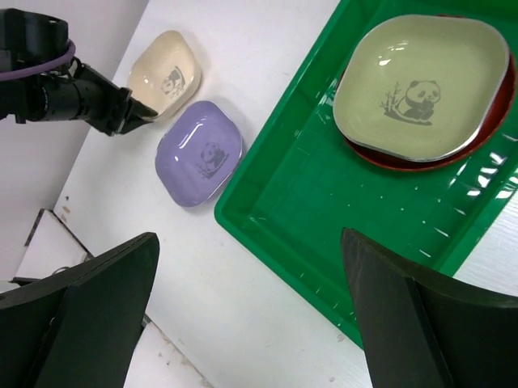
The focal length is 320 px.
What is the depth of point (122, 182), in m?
0.59
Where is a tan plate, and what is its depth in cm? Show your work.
Position in the image: (423, 76)
Edge pixels: (390, 154), (448, 17)
Span in the image = √((448 − 390)² + (154 − 17)²) = 149 px
Actual span ≈ 14.5 cm
Depth = focal length × actual span ÷ span in the image = 320 × 14.5 ÷ 149 = 31.1 cm
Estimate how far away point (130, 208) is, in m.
0.56
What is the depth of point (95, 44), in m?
0.65
